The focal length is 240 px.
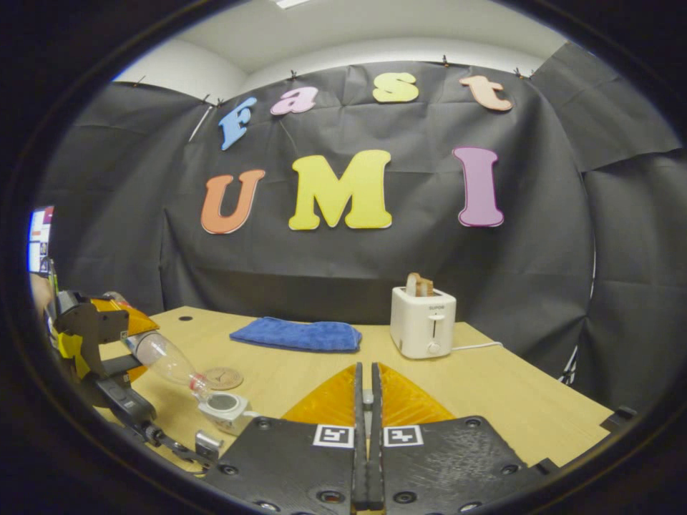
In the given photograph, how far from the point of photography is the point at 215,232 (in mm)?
867

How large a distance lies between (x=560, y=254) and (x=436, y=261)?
1.426 feet

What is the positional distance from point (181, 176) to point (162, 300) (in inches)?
27.29

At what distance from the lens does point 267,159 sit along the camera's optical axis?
853 mm

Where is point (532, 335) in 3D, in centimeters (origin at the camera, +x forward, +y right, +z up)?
(54.3, 61.1, -27.3)

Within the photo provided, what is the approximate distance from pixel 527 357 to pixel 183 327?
1.17 meters

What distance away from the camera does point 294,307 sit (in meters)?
0.78

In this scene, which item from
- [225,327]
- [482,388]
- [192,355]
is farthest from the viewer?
[225,327]

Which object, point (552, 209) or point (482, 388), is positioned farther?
point (552, 209)

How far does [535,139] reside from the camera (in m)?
0.52

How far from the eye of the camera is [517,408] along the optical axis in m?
0.21

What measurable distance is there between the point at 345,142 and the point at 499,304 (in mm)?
795

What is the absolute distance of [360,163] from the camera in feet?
2.37

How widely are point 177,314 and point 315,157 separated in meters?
0.87

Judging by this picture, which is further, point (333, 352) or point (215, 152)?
point (215, 152)

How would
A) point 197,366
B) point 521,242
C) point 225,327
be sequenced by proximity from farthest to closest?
point 225,327 → point 521,242 → point 197,366

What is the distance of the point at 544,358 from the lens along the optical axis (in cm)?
51.0

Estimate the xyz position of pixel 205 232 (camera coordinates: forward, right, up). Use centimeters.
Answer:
(87.7, -58.5, 13.6)

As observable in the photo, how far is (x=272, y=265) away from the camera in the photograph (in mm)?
791

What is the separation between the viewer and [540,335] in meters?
0.53

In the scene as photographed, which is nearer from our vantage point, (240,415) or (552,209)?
(240,415)

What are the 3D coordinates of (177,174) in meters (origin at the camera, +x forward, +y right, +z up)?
(0.920, -0.859, 0.511)

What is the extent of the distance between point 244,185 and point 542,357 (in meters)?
1.34
